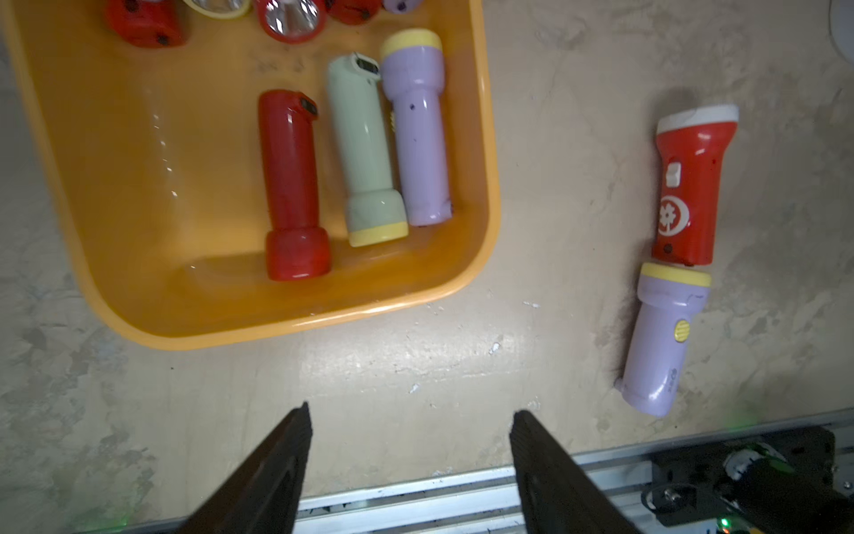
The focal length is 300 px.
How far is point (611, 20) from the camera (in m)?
0.25
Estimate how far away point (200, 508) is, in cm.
6.0
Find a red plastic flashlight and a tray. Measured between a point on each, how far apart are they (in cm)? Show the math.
Red plastic flashlight: at (292, 184), depth ≈ 20.4 cm
Tray: at (490, 184), depth ≈ 18.8 cm
Difference across the image ≈ 13.1 cm
Depth difference = 20.4 - 18.8 = 1.6 cm
Total distance = √(difference across the image² + depth difference²) = √(13.1² + 1.6²) = 13.2 cm
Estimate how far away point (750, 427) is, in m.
0.31
